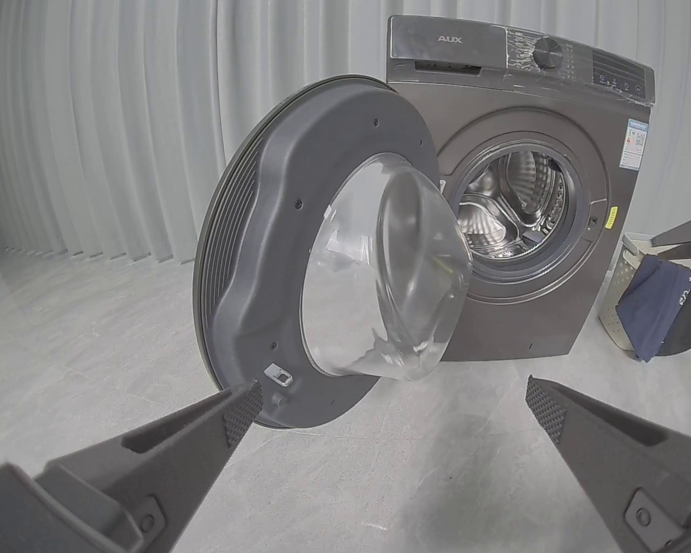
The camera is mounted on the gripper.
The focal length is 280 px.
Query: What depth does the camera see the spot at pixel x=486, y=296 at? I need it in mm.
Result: 626 mm
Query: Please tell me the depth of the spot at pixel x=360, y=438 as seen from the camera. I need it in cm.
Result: 62.1 cm
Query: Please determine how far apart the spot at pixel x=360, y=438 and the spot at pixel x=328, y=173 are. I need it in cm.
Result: 60.9 cm
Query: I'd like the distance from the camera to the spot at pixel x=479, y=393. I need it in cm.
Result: 68.1 cm
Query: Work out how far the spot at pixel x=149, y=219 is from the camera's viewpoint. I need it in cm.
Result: 125.8 cm
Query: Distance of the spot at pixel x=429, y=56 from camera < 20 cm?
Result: Nope
